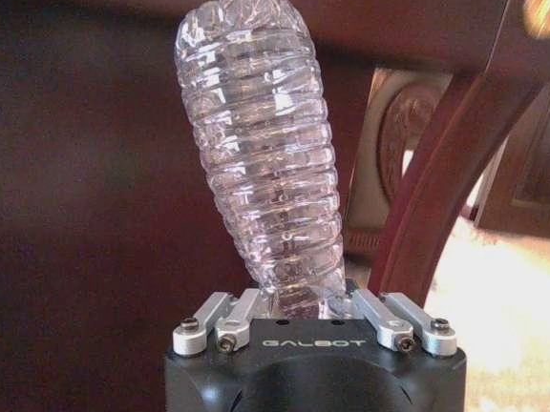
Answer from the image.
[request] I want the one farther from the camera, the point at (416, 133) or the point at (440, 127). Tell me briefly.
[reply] the point at (416, 133)
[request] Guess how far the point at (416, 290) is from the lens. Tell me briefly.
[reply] Roughly 43.9 cm from the viewpoint.
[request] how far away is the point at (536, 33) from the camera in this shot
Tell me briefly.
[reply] Depth: 29.1 cm.
